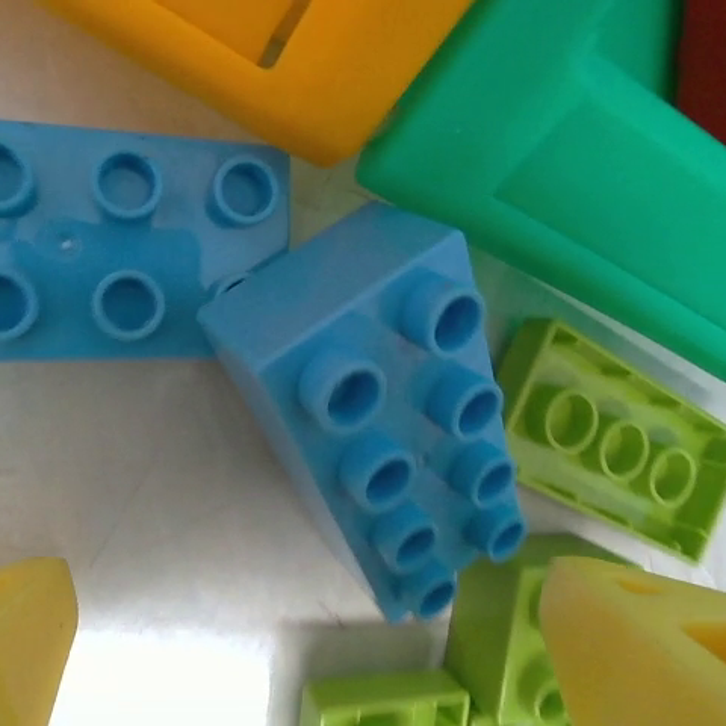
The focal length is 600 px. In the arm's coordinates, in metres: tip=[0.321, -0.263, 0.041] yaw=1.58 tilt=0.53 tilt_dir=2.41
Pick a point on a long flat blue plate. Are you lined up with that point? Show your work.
Long flat blue plate: pixel (41, 227)
Going straight down, the gripper lands at: (264, 541)
Offset right in the image: about -0.037 m
Offset up in the image: about 0.054 m
Image right, in the arm's axes = (cos(yaw), sin(yaw)) = (cos(1.58), sin(1.58)) = (-0.009, 1.000)
Image up, in the arm's axes = (-sin(yaw), cos(yaw)) = (-1.000, -0.009)
Move = offset right * image right + offset up * image up = -0.037 * (-0.009, 1.000) + 0.054 * (-1.000, -0.009) = (-0.054, -0.037) m
Target = tip + move = (0.321, -0.263) + (-0.054, -0.037) = (0.267, -0.300) m
Length of the move = sqrt((-0.054)^2 + (-0.037)^2) = 0.065 m
Lined up (within 0.02 m)? 0.065 >= 0.02, so no
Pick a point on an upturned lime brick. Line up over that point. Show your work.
Upturned lime brick: pixel (622, 456)
Going straight down, the gripper lands at: (264, 541)
Offset right in the image: about 0.078 m
Offset up in the image: about 0.012 m
Image right, in the arm's axes = (cos(yaw), sin(yaw)) = (cos(1.58), sin(1.58)) = (-0.009, 1.000)
Image up, in the arm's axes = (-sin(yaw), cos(yaw)) = (-1.000, -0.009)
Move = offset right * image right + offset up * image up = 0.078 * (-0.009, 1.000) + 0.012 * (-1.000, -0.009) = (-0.013, 0.078) m
Target = tip + move = (0.321, -0.263) + (-0.013, 0.078) = (0.308, -0.185) m
Length of the move = sqrt((-0.013)^2 + 0.078^2) = 0.079 m
Lined up to begin with (within 0.02 m)? 0.079 >= 0.02, so no
